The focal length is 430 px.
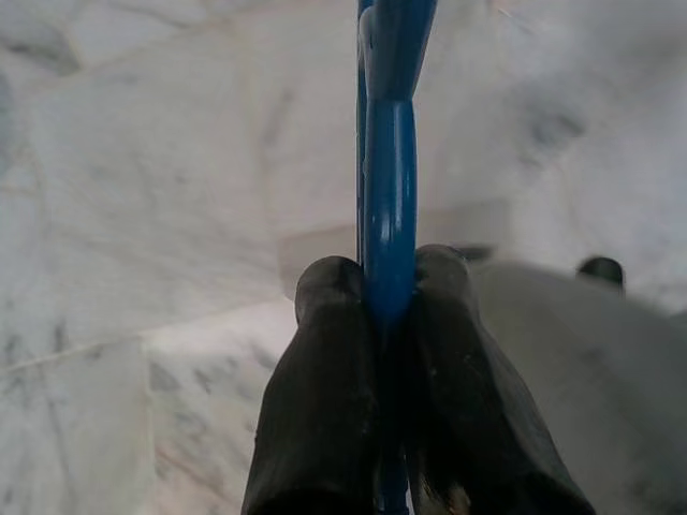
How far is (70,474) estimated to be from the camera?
0.641 m

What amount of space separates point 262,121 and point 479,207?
32.7 centimetres

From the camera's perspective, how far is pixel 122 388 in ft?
2.068

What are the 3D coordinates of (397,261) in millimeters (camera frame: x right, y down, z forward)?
(9, 0, 76)

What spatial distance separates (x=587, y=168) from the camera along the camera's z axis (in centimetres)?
59.7

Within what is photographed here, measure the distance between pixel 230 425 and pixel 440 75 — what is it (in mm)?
584

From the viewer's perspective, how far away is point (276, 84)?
593 millimetres

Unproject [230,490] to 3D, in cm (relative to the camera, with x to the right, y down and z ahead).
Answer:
(-17.1, 34.7, 63.9)

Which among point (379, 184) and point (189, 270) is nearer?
point (379, 184)

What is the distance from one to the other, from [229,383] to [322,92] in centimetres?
43.6

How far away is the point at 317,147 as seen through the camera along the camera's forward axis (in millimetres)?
600

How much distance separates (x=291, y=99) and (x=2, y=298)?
1.687 feet

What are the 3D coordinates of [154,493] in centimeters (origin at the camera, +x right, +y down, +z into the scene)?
(-28.6, 35.1, 63.9)

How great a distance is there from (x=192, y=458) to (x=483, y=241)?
53.1 cm

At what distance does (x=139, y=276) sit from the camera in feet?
2.035

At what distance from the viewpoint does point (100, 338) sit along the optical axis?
62.7 centimetres

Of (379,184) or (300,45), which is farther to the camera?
(300,45)

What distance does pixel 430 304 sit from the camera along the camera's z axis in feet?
0.244

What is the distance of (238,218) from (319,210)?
115 mm

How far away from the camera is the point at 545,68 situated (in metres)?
0.586

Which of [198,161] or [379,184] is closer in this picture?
[379,184]
